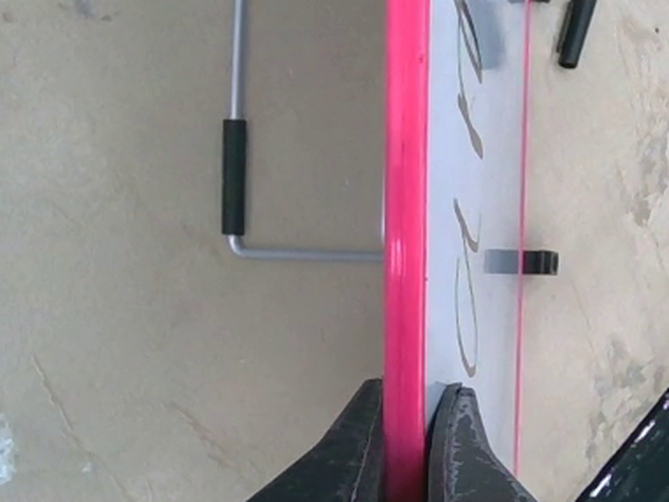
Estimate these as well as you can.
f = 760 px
Tell me the distance from the viewpoint to point x=81, y=495. (in centimeters) Estimated at 34.5 cm.
What's the depth of point x=0, y=111 in this frame, in centimeters? Roughly 32.9 cm.
the depth at point x=225, y=265, in centimeters? About 36.1 cm from the camera.
